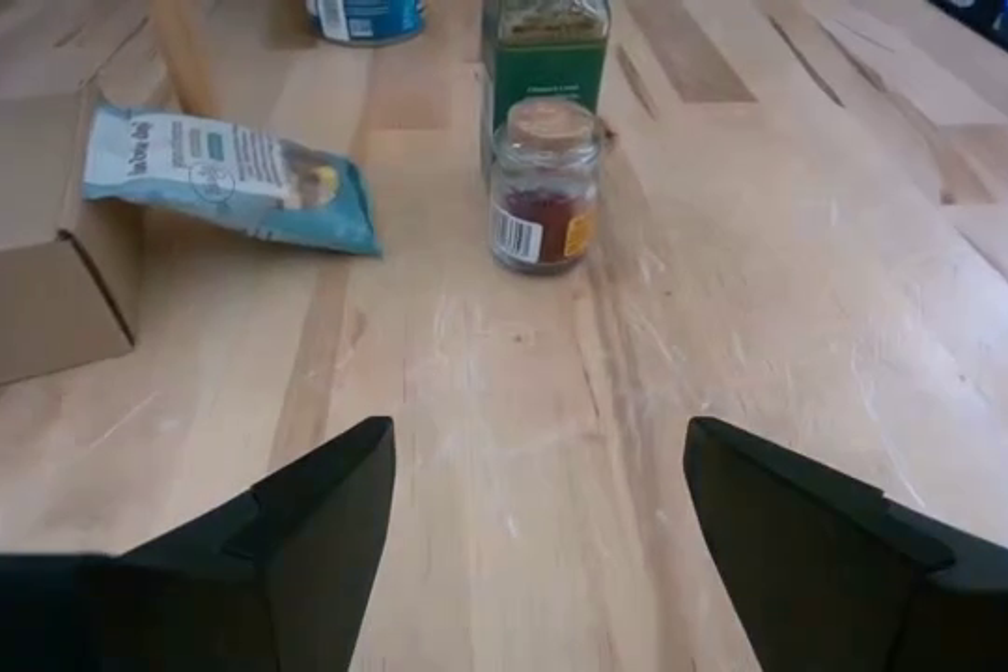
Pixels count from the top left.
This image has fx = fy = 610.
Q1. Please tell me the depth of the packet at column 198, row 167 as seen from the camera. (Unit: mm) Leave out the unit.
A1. 215

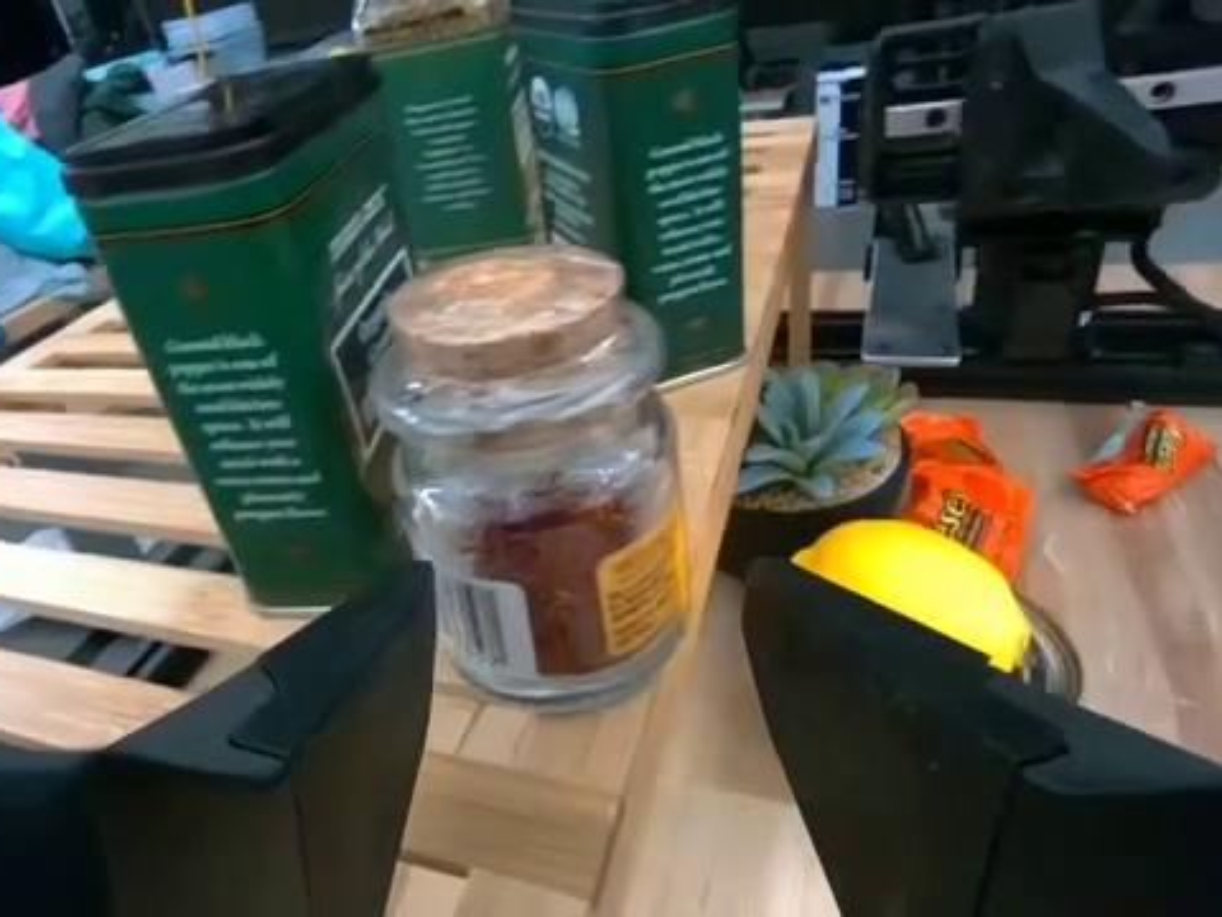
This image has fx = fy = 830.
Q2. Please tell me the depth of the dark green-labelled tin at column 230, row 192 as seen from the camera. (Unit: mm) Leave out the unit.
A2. 105

